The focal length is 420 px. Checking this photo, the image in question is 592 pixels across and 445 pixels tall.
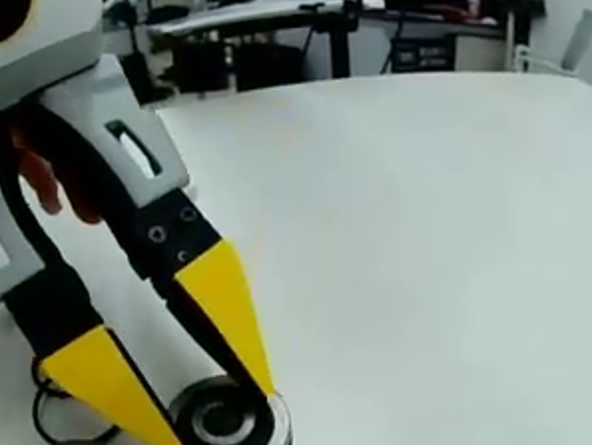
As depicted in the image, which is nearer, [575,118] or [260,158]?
[260,158]

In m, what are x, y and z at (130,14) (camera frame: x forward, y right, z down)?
(2.842, -1.211, -1.665)

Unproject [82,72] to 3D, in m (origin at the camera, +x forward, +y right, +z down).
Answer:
(0.128, -0.072, -0.055)

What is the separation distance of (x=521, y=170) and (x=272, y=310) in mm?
262

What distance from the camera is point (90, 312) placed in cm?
10.3

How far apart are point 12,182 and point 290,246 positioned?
150 millimetres

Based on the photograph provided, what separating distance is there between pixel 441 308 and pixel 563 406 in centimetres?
7.5

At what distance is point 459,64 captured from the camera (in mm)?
1921

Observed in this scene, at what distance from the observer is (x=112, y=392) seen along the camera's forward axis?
0.324 feet

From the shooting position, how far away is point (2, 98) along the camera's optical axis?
4.13 inches

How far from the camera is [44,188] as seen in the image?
179 mm

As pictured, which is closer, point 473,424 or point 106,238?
point 473,424

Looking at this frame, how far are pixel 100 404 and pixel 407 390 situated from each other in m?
0.112

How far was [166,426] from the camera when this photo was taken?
102 millimetres

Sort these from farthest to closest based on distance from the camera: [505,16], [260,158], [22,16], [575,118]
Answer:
[505,16]
[575,118]
[260,158]
[22,16]

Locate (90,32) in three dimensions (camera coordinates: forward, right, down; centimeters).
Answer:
(11.1, -6.1, -6.1)

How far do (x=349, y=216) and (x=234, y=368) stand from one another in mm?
154

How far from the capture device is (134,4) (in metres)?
2.923

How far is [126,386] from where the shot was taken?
10.1 cm

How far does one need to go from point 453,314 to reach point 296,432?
9.5cm

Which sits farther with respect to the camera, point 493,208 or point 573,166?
point 573,166

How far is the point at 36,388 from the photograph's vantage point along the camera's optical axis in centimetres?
14.6

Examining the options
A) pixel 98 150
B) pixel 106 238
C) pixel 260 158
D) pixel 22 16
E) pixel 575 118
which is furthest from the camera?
pixel 575 118
